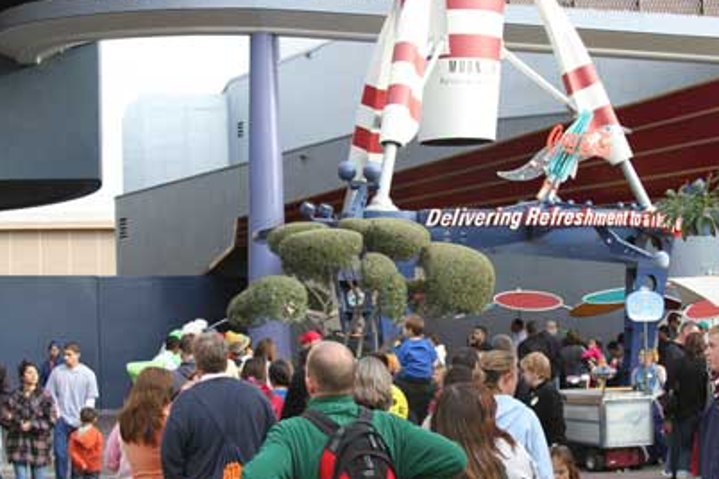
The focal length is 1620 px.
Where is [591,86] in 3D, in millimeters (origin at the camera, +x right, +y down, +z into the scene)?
(4027, -2660, 28076)

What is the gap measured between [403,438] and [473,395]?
2.55 feet

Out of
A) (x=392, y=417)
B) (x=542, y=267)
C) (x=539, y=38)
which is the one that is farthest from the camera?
(x=542, y=267)

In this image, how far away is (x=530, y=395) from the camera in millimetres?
12037

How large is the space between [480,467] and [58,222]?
59.5 meters

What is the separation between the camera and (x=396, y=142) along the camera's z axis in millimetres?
25841

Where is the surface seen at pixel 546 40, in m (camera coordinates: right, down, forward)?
(3.71, -3.96, 32.09)

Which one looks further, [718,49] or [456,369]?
[718,49]

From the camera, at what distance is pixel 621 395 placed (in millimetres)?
18705

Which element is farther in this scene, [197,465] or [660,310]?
[660,310]

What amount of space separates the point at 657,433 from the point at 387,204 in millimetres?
7937

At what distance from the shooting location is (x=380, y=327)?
24321 mm

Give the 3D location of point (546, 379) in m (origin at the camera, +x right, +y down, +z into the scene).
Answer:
(1.29, 0.97, 11.12)

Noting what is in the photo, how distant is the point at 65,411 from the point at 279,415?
19.8ft

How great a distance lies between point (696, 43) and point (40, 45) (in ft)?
42.5

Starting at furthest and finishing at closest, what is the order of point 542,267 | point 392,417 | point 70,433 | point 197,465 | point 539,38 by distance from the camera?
point 542,267
point 539,38
point 70,433
point 197,465
point 392,417

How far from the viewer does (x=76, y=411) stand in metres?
17.4

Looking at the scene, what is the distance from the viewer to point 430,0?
2649 centimetres

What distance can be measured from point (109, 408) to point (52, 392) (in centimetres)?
1841

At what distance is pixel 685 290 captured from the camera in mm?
21450

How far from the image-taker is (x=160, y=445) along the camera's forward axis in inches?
362

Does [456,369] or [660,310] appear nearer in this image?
[456,369]

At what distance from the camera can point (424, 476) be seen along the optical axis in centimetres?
601
